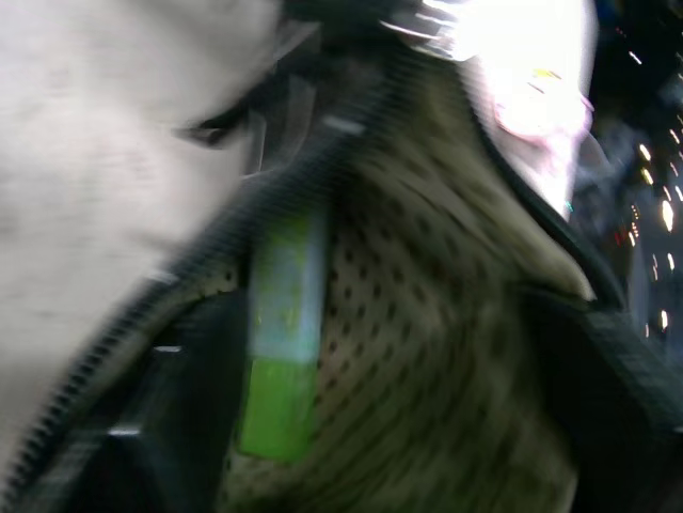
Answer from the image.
The surface at 519,329 has a depth from the camera of 9.2 cm.
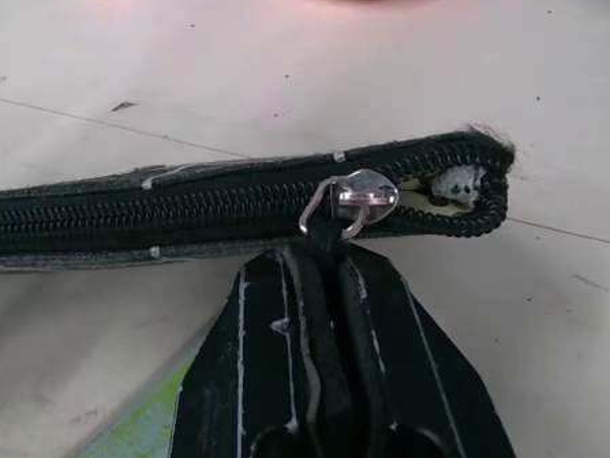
The surface at 573,353 has a depth from the camera of 16.4 cm.
